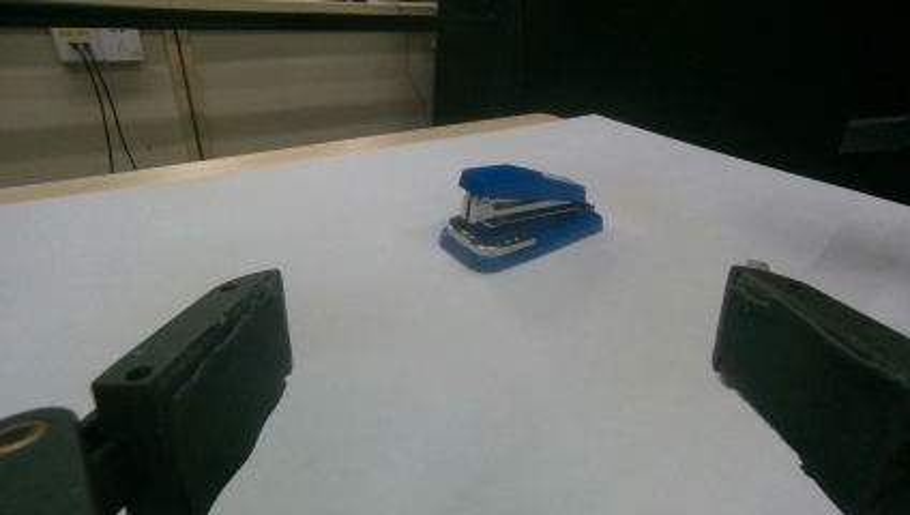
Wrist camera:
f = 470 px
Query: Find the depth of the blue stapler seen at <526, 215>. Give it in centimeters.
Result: Approximately 33.5 centimeters.
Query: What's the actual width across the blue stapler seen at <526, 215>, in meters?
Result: Approximately 0.069 meters.
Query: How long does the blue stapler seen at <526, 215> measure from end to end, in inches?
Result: Approximately 4.4 inches.
